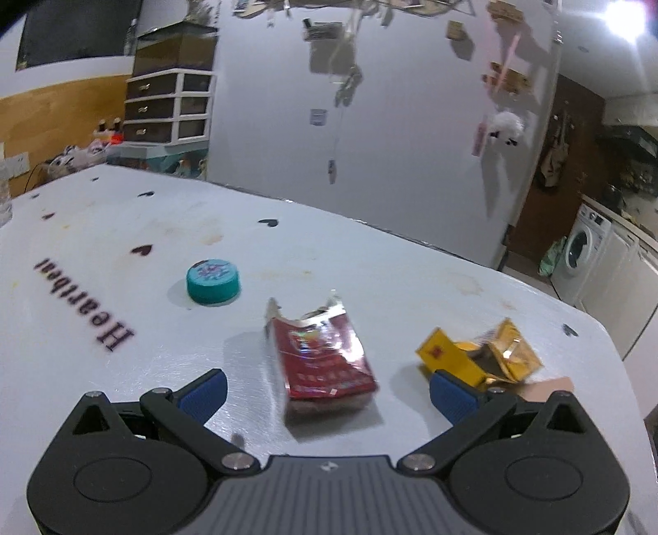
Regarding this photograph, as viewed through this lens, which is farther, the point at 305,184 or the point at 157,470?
the point at 305,184

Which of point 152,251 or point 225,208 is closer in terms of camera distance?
point 152,251

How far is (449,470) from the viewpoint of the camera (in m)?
0.060

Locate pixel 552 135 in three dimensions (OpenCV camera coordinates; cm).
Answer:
(207.3, -151.7, 193.7)

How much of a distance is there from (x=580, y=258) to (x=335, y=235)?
2.497 metres

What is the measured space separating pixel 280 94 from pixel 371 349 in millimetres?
1002

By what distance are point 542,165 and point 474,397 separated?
3.071 metres

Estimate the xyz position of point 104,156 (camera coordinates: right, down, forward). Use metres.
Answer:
(-0.850, -0.546, 0.840)

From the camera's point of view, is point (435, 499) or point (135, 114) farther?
point (135, 114)

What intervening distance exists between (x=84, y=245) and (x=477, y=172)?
3.064 ft

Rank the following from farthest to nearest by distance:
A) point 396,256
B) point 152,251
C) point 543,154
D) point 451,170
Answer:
point 543,154 > point 451,170 > point 396,256 > point 152,251

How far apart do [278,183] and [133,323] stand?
37.52 inches

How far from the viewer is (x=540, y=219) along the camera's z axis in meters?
2.357

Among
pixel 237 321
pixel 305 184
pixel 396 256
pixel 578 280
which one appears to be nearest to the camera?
pixel 237 321

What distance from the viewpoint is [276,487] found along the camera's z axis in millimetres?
52

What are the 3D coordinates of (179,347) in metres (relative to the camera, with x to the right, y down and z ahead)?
(-0.108, 0.035, 0.202)

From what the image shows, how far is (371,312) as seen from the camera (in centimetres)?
27.2

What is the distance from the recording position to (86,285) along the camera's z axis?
9.27 inches

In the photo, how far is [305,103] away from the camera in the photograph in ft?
2.829

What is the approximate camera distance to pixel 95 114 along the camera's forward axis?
89.3 cm

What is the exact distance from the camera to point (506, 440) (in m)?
0.061

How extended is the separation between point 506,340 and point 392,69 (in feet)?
2.854

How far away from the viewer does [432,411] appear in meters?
0.191
